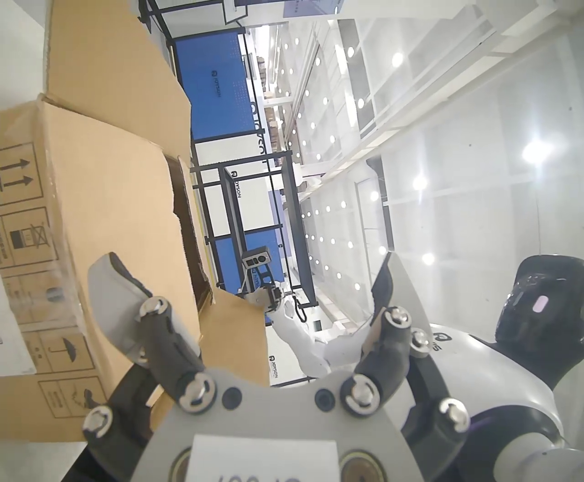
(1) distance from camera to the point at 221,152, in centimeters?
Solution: It's about 306.1 cm away.
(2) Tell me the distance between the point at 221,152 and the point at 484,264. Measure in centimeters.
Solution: Around 470.6 cm.
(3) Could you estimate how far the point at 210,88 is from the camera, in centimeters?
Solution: I'd say 292.7 cm.
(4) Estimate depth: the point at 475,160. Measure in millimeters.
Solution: Depth: 3472 mm.
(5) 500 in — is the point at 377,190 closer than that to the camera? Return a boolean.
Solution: True
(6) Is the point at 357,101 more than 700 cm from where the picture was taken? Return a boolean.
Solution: False
